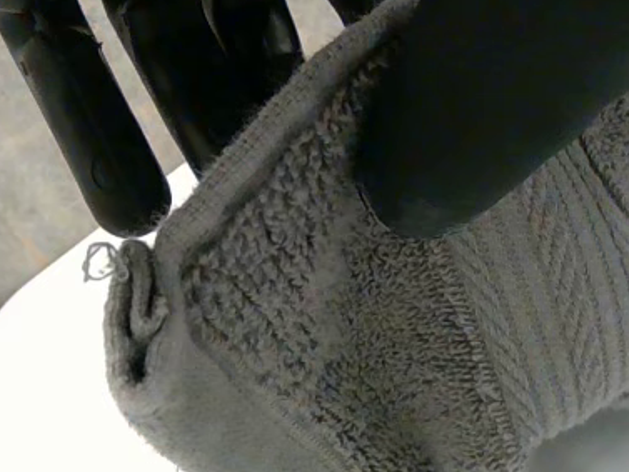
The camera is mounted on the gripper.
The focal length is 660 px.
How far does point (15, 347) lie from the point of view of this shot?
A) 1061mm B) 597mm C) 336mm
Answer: B
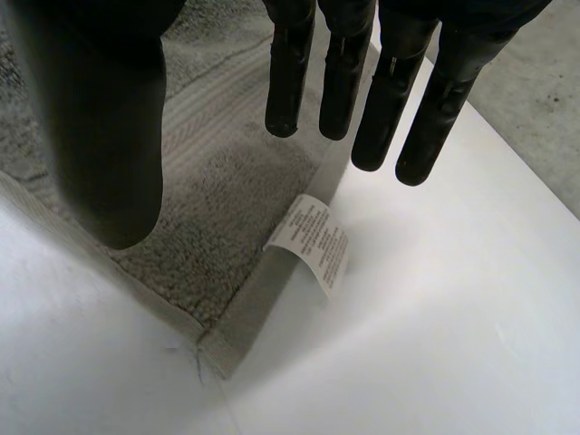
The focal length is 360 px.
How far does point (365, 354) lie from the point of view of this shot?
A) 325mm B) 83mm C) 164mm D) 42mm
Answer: C
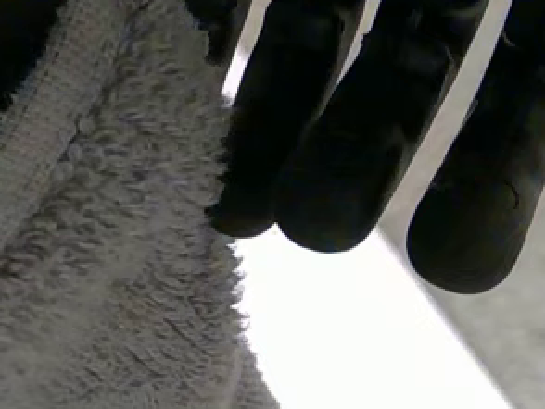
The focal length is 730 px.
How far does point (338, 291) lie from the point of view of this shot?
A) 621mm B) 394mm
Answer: A
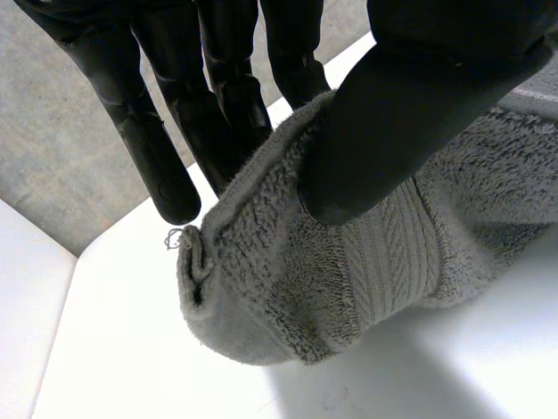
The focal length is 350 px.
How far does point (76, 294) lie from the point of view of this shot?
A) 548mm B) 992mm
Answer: A
